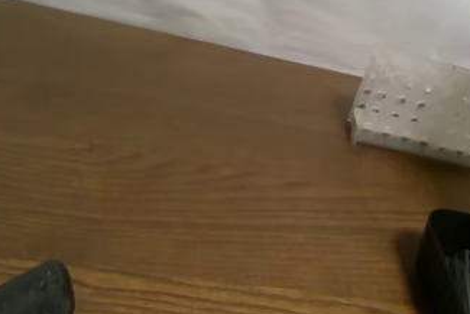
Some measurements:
**Question:** Compared with the jaws, is the rack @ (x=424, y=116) on the left or the right? Use a full sentence.
**Answer:** With respect to the fingers, the rack is located on the right.

**Question:** How far in the gripper's pointing direction does the rack lie beyond the fingertips? Use a full sentence.
**Answer:** Along the tool axis, the rack sits beyond the tool tip by 0.389 m.

